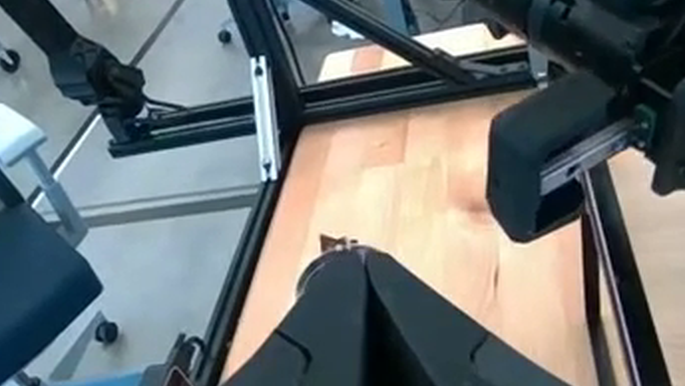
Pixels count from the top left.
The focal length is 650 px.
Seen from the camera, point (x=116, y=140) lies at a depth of 0.901 metres.
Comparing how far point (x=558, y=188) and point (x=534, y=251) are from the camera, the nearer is point (x=558, y=188).
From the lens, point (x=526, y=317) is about 0.513 metres away.
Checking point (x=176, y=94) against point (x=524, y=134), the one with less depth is point (x=524, y=134).
